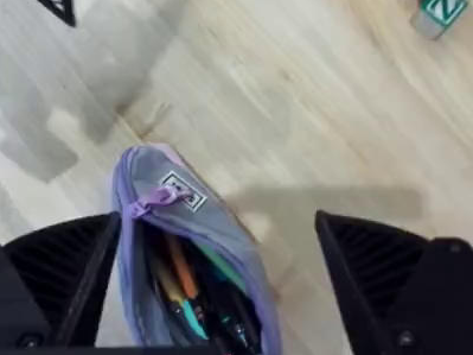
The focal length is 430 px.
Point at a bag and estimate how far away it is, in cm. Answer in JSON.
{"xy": [177, 223], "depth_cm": 32.3}
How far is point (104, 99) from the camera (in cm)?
42.5
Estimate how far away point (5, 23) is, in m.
0.438
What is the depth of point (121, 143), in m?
0.422
